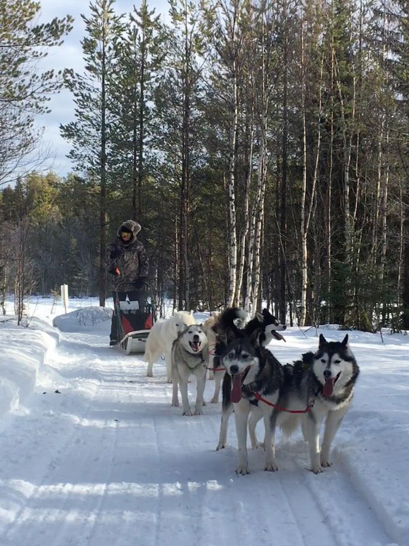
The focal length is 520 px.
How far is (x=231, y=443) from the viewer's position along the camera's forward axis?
4793mm

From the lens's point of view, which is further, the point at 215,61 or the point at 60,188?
the point at 60,188

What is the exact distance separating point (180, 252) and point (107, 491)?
56.6ft

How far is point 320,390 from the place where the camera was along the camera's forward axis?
400cm

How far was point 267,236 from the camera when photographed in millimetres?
25281

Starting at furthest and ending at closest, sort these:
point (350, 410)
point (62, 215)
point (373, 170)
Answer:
point (62, 215), point (373, 170), point (350, 410)

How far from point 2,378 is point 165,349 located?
2.67 m

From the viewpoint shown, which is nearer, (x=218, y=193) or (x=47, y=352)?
(x=47, y=352)

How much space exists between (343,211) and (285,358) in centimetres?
1324

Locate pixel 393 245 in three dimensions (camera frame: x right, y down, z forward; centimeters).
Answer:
(771, -113, 2138)

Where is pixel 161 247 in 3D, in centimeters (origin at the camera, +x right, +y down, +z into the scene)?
(-198, -119, 2438)

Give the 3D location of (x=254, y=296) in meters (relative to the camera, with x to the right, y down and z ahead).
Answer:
(1.46, 0.69, 15.30)

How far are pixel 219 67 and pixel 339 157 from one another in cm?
686

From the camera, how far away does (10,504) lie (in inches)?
132

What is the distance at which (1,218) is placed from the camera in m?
13.6

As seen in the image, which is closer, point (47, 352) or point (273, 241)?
point (47, 352)

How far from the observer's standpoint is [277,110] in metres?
17.4

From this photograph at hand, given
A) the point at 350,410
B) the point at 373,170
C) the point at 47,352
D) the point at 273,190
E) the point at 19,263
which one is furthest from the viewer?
the point at 273,190

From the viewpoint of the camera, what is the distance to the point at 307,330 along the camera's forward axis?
13422 millimetres

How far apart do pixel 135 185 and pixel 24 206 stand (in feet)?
31.2

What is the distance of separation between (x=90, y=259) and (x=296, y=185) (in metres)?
28.9

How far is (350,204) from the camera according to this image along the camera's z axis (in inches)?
879

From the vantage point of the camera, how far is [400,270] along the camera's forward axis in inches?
836
